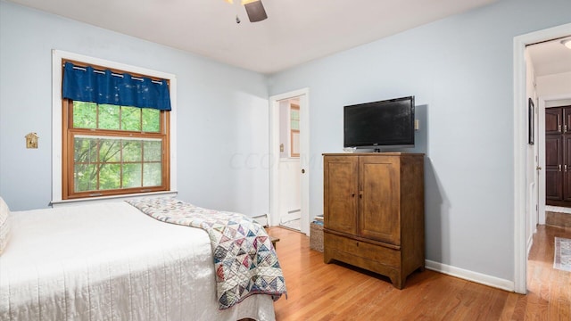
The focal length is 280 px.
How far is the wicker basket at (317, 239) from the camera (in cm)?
346.1
